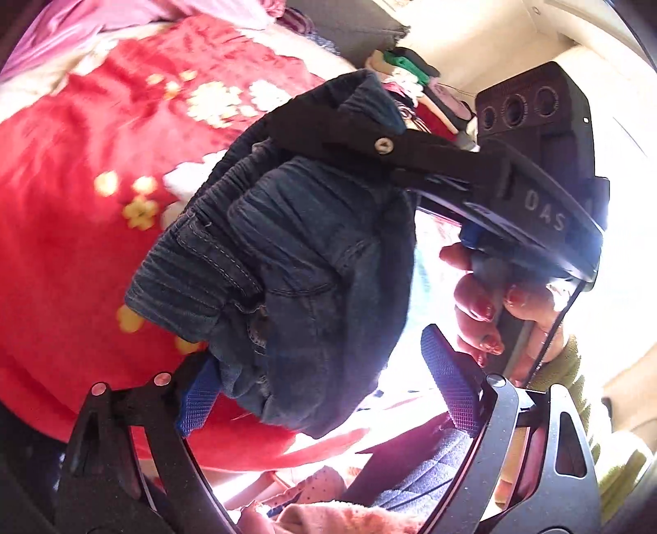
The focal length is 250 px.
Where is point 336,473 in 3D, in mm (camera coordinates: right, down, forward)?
(15, 370, 329)

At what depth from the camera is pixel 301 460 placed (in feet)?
0.528

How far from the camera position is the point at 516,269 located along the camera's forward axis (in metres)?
0.097

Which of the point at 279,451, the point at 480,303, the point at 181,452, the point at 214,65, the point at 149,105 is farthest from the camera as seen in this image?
the point at 214,65

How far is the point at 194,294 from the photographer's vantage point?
8.5cm

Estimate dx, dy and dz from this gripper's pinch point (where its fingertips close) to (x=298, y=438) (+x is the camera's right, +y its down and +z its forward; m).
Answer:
(-0.021, 0.094, 0.021)

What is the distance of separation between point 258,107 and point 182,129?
12.6cm

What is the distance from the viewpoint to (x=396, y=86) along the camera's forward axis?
1.426m

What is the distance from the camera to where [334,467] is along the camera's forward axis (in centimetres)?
34.3

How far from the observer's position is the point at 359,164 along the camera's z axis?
7.2cm

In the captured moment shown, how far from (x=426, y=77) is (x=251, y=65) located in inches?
70.43

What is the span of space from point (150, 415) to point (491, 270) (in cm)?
14.9

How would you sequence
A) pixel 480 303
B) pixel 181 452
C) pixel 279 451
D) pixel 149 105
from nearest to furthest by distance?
pixel 181 452
pixel 480 303
pixel 279 451
pixel 149 105

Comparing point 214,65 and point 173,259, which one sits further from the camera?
point 214,65

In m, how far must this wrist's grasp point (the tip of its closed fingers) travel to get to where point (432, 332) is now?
0.055

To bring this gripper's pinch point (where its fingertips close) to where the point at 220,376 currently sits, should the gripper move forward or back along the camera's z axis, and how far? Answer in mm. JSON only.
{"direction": "back", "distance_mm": 37}

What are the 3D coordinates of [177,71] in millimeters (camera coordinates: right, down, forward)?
(-184, -234, 202)

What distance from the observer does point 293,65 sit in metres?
0.480

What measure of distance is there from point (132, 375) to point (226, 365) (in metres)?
0.071

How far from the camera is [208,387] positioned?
0.262 ft

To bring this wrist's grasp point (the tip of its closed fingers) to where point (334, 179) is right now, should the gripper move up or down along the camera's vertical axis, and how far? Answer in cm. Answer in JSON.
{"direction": "up", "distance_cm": 6.0}

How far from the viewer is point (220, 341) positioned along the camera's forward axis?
92 mm

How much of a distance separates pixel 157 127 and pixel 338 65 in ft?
4.314

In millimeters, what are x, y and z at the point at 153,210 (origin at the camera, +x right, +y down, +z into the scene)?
(-118, -35, 139)

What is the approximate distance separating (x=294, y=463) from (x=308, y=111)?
23.2cm

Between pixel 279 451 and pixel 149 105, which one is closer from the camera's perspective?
pixel 279 451

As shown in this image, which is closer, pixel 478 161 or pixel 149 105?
pixel 478 161
